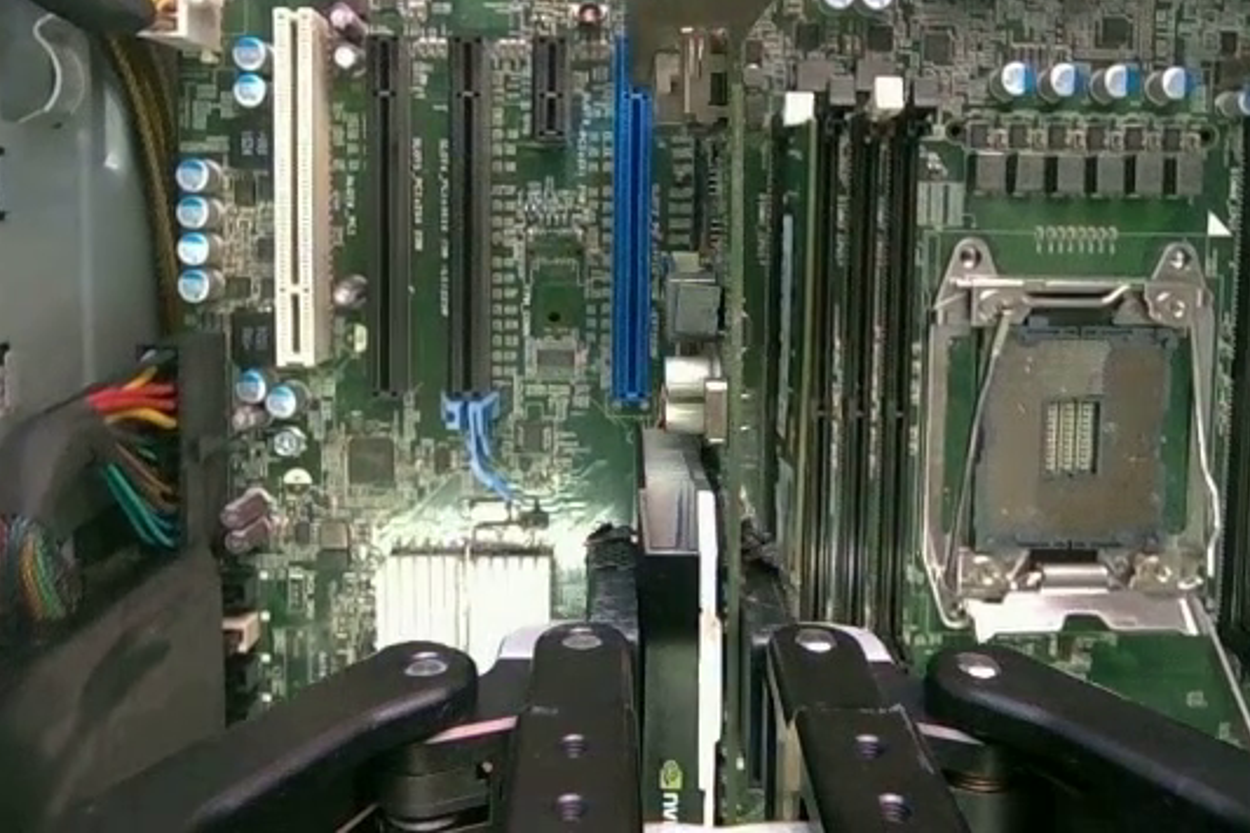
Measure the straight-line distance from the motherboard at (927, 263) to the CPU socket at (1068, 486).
70 mm.
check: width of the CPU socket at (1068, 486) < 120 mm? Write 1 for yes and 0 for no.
1
